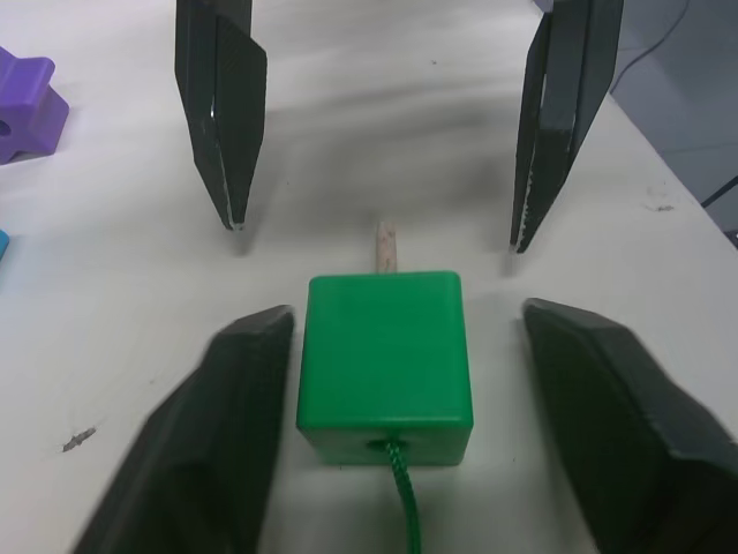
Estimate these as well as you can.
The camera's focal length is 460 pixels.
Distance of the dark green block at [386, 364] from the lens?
The dark green block at [386, 364] lies at roughly 7.6 cm from the camera.
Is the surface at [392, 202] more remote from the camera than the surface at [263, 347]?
yep
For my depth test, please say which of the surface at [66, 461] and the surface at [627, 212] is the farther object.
Between the surface at [66, 461] and the surface at [627, 212], the one lying at greater depth is the surface at [627, 212].
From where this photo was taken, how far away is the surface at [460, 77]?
The distance from the camera to the surface at [460, 77] is 16.7 cm.
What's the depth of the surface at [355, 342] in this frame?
The depth of the surface at [355, 342] is 7.7 cm.
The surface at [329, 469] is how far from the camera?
The z-distance from the camera to the surface at [329, 469] is 9.0 cm.
